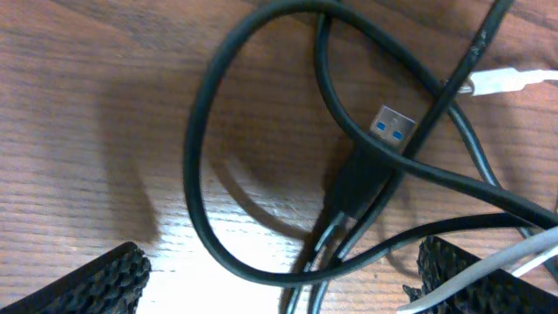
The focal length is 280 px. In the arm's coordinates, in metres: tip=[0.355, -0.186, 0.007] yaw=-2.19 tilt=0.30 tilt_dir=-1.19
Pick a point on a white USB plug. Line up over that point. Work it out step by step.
White USB plug: pixel (504, 79)
Going straight down, the gripper lands at: (272, 236)
Error right in the picture ≈ 0.090 m
Error up in the picture ≈ 0.060 m
Picture right, in the arm's axes = (cos(yaw), sin(yaw)) = (cos(-2.19), sin(-2.19)) = (-0.580, -0.814)
Picture up, in the arm's axes = (-sin(yaw), cos(yaw)) = (0.814, -0.580)
Move = error right · picture right + error up · picture up = 0.090 · (-0.580, -0.814) + 0.060 · (0.814, -0.580) = (-0.003, -0.108) m
Target = tip + move = (0.355, -0.186) + (-0.003, -0.108) = (0.352, -0.294) m
Distance to move = √((-0.003)² + (-0.108)²) = 0.108 m
Lined up before the move (within 0.02 m)? 0.108 ≥ 0.02, so no
